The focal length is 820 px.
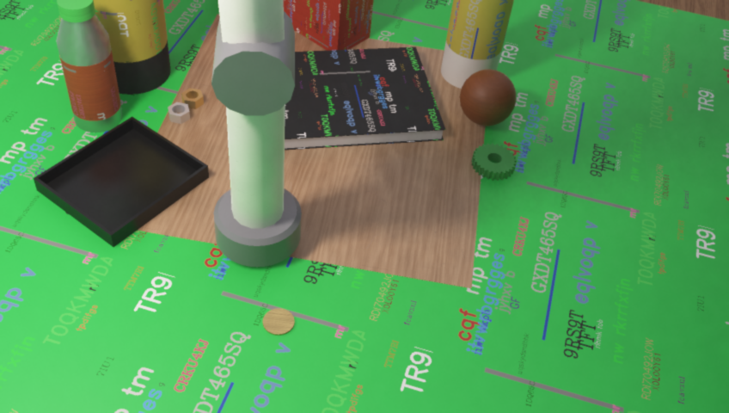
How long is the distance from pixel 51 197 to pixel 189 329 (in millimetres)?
188

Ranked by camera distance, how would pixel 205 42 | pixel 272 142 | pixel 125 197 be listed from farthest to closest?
pixel 205 42 > pixel 125 197 > pixel 272 142

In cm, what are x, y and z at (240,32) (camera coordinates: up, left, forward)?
(11.4, 8.1, 54.0)

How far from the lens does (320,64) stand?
87.1 centimetres

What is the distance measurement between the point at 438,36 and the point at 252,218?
389 mm

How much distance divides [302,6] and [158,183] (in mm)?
277

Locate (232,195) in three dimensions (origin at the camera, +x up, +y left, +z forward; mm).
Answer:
(9, 107, 668)

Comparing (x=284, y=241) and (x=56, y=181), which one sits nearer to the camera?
(x=284, y=241)

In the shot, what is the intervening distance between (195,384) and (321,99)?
0.334m

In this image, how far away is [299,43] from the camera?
918 millimetres

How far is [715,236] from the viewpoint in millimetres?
765

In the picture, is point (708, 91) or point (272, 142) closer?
point (272, 142)

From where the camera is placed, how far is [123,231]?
2.291 feet

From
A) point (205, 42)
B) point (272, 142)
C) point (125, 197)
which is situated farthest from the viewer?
point (205, 42)

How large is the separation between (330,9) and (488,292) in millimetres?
359

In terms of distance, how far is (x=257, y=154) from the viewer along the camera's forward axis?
0.619 m

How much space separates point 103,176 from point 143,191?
42mm

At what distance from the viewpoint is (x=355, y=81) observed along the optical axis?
856 mm

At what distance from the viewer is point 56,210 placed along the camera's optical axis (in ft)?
2.368

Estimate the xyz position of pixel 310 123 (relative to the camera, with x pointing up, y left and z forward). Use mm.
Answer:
(81, 52, 805)

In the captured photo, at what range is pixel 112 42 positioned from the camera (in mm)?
790

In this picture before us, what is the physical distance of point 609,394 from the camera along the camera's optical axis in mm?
638

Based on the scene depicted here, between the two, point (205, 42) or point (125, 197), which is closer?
point (125, 197)
